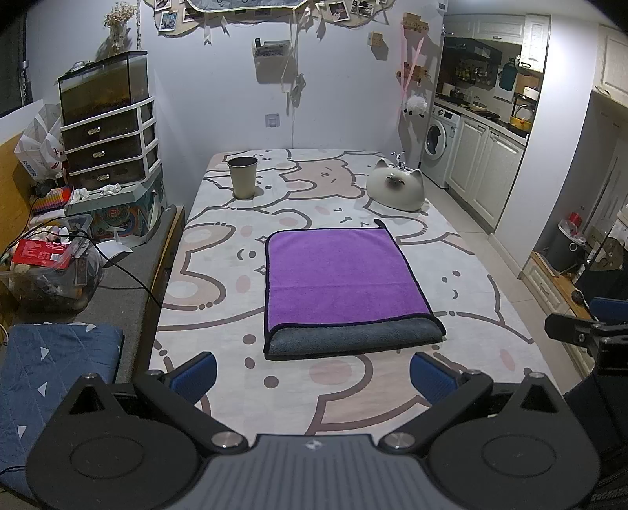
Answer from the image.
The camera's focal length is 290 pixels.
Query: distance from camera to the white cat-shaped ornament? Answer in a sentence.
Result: Relative to the camera, the white cat-shaped ornament sits at a depth of 29.7in.
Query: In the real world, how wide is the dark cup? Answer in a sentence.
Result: For the dark cup, the width is 2.7in.
